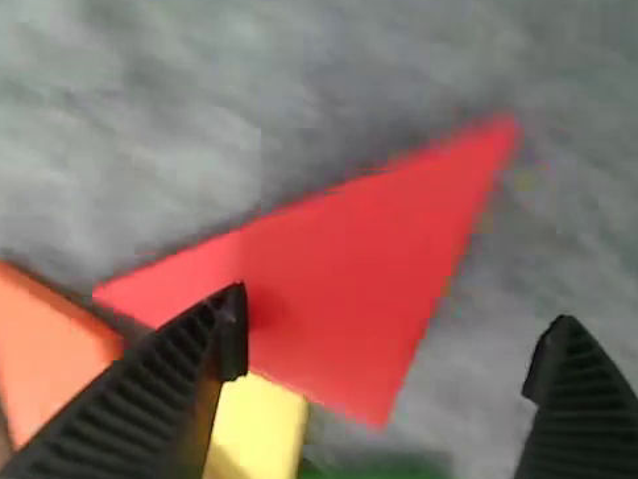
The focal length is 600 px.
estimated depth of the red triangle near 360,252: 12.0 cm
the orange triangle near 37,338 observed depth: 12.9 cm
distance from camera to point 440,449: 14.3 cm
